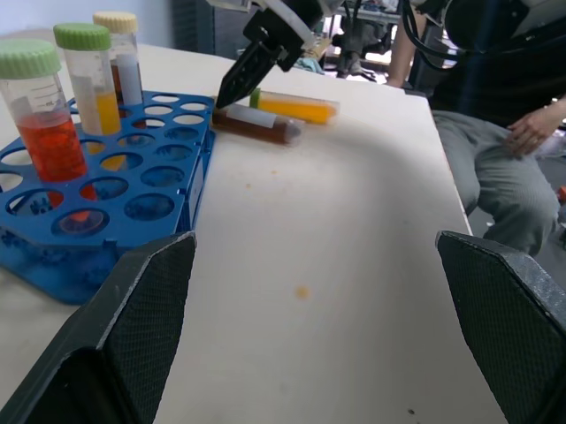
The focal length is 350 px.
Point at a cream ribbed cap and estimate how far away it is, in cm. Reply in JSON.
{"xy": [120, 22], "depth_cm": 28.5}
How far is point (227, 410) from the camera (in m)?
0.155
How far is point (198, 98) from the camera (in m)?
0.358
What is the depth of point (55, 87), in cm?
18.7
